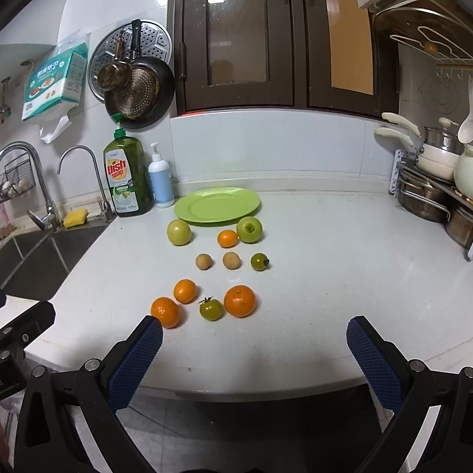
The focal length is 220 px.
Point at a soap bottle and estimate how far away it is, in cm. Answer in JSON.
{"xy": [124, 166], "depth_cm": 48.6}
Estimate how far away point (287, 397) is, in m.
0.209
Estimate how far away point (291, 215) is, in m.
0.536
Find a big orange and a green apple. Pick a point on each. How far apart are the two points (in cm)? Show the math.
Big orange: at (238, 302), depth ≈ 27.6 cm
Green apple: at (248, 229), depth ≈ 41.8 cm
Offset across the image ≈ 10.6 cm
Depth offset = 41.8 - 27.6 = 14.2 cm
Straight-line distance = sqrt(offset across the image^2 + depth offset^2) = sqrt(10.6^2 + 14.2^2) = 17.7 cm
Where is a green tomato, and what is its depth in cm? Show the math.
Pixel: (211, 309)
Edge pixels: (199, 305), (222, 313)
Span in pixels = sqrt((222 - 199)^2 + (313 - 305)^2) = 24 px
Physical span ≈ 3.1 cm
Distance from the camera = focal length * physical span / span in pixels = 220 * 3.1 / 24 = 28.4 cm
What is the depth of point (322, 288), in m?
0.332
